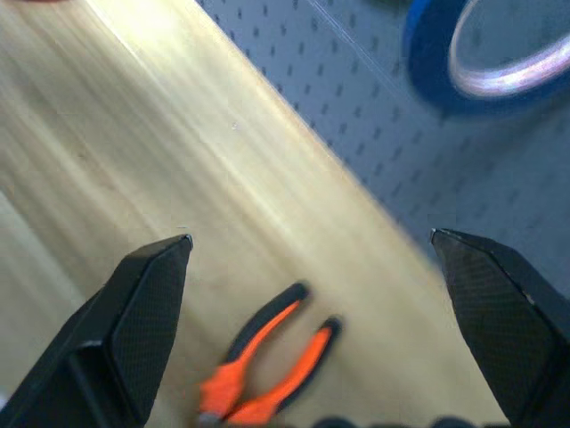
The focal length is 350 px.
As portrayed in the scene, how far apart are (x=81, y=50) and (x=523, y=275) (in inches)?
13.59

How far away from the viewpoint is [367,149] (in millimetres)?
302

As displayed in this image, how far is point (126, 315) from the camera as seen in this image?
0.065 metres

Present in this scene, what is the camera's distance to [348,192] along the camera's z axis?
316mm

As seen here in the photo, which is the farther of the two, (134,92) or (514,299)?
(134,92)

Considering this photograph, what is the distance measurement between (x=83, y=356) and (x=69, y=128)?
0.250m

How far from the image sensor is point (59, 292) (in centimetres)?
20.2

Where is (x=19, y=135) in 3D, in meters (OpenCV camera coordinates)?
(-0.183, -0.056, 0.241)

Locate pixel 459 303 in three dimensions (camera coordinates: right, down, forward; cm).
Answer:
(4.6, 2.3, 9.1)

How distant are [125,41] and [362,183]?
251 millimetres

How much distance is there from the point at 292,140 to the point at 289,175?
0.037m

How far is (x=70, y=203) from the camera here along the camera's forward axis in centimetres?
22.9

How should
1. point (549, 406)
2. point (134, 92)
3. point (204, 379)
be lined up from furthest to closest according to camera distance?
1. point (134, 92)
2. point (204, 379)
3. point (549, 406)

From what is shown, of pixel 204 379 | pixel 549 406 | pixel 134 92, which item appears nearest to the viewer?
pixel 549 406

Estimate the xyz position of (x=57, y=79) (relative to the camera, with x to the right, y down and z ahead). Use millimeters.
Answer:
(-176, -106, 272)

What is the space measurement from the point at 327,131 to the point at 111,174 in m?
0.185

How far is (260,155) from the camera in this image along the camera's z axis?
0.999 feet

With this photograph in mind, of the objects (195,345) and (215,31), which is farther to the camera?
(215,31)

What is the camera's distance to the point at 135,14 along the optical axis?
327mm

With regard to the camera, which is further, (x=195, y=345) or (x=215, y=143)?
(x=215, y=143)

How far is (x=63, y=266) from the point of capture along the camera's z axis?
0.209 metres

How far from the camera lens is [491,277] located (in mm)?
76

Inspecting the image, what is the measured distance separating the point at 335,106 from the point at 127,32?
0.659 ft
